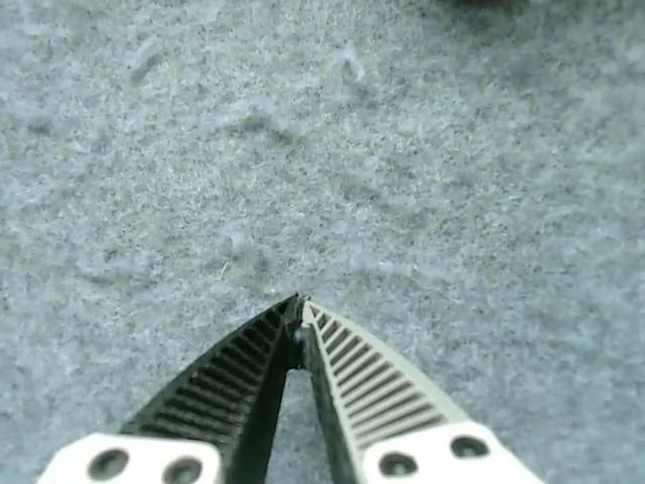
What's the depth to point (501, 101)? Answer in cm.
Answer:
13.6
Of point (347, 129) and point (101, 468), which one is farther from the camera?
Answer:
point (347, 129)
What's the camera's distance to point (102, 71)? Answer in cm.
Answer:
15.7
